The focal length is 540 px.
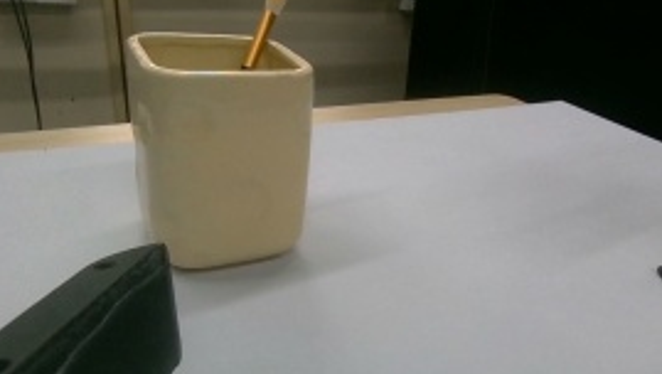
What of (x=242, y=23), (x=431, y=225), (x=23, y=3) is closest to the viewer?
(x=431, y=225)

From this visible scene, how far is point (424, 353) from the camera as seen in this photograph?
0.25 metres

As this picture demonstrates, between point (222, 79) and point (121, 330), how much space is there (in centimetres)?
19.2

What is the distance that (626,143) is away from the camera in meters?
0.57

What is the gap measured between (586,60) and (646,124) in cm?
21.8

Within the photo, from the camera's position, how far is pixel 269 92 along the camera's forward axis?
10.33 inches

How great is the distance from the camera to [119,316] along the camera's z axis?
0.07 m

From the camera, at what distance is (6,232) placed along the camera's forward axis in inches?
12.55

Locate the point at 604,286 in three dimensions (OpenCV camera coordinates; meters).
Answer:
(0.171, 0.062, 0.315)

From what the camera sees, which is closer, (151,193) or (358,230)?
(151,193)

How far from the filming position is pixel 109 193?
0.37m

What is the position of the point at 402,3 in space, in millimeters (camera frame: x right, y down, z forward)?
(251, -631, 1877)

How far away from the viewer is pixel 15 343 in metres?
0.06

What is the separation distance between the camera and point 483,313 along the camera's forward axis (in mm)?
283

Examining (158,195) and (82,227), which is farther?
(82,227)

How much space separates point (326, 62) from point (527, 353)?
64.99 inches

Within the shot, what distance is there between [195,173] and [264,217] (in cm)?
4.7

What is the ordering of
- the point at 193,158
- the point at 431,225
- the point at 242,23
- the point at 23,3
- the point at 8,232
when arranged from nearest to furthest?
1. the point at 193,158
2. the point at 8,232
3. the point at 431,225
4. the point at 23,3
5. the point at 242,23

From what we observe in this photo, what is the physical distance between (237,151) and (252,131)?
0.01 meters

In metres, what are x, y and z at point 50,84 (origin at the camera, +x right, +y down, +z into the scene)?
(-0.693, -0.251, 1.414)

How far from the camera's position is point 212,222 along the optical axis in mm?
280

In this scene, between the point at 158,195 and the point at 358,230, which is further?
the point at 358,230

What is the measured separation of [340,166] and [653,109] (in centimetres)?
102.0
